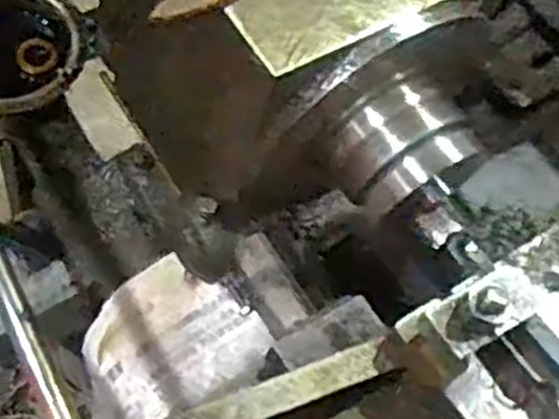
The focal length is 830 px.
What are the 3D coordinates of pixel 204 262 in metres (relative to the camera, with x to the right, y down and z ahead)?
(-0.051, 0.033, 0.533)

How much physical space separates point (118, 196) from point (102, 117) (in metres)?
0.068

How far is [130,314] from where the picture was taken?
0.625m

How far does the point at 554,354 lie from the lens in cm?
42.7

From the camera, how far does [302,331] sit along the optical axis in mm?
496

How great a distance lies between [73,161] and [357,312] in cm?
30.2

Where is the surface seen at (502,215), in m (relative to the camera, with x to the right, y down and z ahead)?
(0.137, 0.003, 0.555)

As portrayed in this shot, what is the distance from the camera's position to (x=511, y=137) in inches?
30.01

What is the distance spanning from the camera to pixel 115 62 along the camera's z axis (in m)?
0.555

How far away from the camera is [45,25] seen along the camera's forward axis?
665 mm

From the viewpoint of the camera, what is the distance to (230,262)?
537mm

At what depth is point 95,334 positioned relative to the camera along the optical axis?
656mm

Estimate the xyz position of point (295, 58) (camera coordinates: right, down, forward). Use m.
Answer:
(0.005, -0.070, 0.386)

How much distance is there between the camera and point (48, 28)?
66.6 cm
